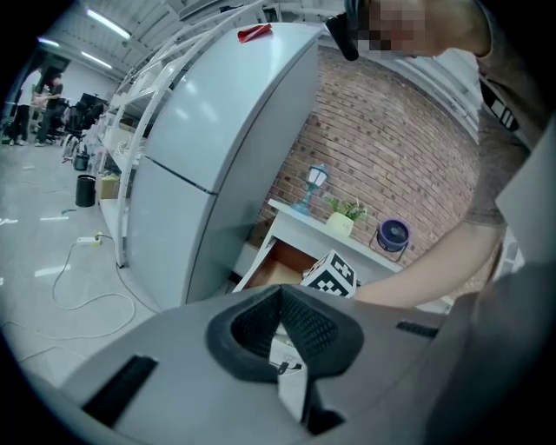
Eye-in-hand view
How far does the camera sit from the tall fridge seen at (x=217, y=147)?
approx. 31.7 cm
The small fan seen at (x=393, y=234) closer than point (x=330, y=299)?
no
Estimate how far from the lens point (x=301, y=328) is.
approx. 7.2 cm
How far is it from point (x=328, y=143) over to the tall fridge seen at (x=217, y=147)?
approx. 78.8 cm
